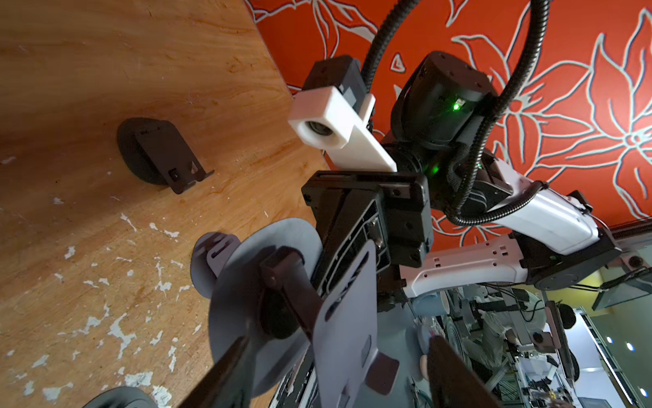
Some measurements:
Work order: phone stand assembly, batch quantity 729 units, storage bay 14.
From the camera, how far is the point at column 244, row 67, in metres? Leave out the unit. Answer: 0.554
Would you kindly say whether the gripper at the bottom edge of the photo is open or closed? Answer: It looks open
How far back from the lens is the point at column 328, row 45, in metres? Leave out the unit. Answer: 0.691
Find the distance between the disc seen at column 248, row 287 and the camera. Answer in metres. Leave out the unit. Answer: 0.135
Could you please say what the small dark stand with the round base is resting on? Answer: A wooden surface
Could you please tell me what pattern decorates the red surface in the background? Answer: White outlined flowers
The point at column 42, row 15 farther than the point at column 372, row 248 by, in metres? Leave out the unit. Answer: 0.151
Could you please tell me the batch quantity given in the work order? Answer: The batch quantity is 729 units.
